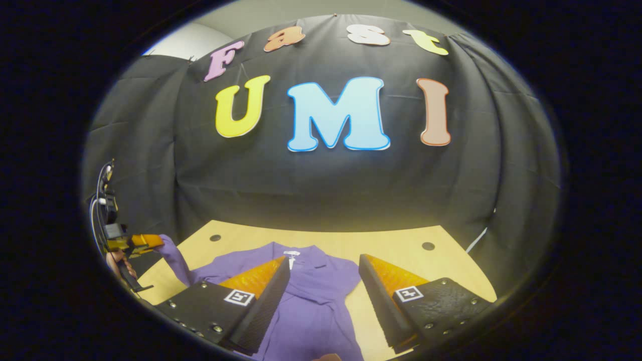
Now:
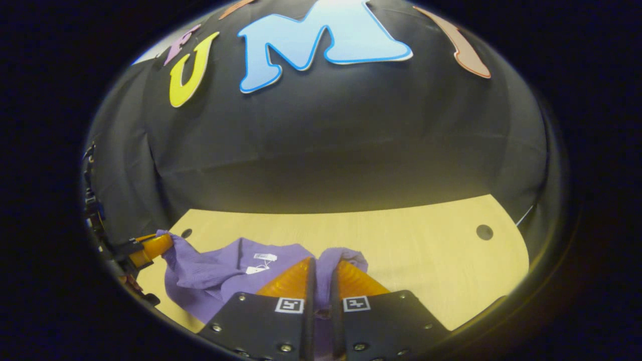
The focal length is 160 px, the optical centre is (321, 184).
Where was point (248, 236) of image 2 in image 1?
[277, 241]
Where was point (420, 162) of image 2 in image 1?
[385, 204]
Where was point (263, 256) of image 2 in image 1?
[290, 252]
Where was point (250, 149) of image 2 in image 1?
[286, 187]
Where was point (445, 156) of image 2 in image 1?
[401, 201]
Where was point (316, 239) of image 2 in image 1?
[322, 245]
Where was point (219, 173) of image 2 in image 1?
[256, 198]
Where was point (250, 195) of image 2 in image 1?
[276, 216]
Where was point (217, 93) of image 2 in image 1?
[267, 142]
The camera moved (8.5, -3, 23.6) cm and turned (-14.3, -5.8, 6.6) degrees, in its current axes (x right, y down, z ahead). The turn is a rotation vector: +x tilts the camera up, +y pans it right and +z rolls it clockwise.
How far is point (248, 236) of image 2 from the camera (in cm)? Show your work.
In image 1: (277, 241)
Lens distortion: too large to triangulate
Depth ≈ 34.3 cm
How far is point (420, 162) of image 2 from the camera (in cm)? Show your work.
In image 1: (385, 204)
Lens distortion: too large to triangulate
Depth ≈ 26.9 cm
